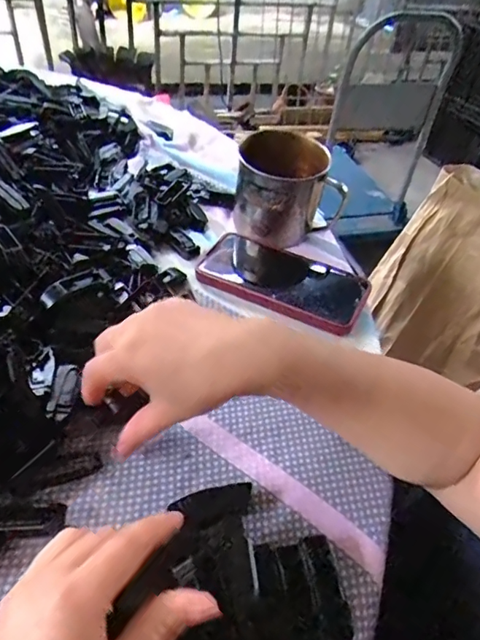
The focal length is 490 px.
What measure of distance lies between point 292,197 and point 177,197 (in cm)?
12.6

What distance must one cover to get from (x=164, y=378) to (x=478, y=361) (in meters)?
0.906

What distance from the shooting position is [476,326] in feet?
3.231

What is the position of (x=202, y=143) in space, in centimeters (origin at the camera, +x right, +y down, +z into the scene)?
(-5.3, -25.2, 69.8)

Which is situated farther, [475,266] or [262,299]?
[475,266]

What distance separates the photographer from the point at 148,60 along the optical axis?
2.225m

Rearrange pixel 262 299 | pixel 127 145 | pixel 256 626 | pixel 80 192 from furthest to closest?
1. pixel 127 145
2. pixel 80 192
3. pixel 262 299
4. pixel 256 626

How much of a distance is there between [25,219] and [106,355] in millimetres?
212

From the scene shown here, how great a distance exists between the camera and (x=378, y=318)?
1.137 meters

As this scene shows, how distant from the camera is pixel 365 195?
7.100ft

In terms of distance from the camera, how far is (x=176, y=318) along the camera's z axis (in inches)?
11.43

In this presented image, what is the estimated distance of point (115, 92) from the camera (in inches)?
30.00

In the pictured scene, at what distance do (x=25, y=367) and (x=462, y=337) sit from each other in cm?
96.5

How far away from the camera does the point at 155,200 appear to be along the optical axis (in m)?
0.537

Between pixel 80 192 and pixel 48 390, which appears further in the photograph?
pixel 80 192

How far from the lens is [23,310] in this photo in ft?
1.165

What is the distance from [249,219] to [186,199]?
76 mm

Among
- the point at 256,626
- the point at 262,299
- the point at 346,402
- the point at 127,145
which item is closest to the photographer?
the point at 256,626

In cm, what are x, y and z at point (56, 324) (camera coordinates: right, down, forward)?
(-13.4, 0.3, 36.0)

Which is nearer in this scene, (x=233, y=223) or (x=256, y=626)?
(x=256, y=626)

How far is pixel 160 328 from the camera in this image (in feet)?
0.950

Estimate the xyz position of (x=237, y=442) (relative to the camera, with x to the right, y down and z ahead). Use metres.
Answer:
(-0.002, 0.087, 0.349)

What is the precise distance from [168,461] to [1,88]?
1.692ft
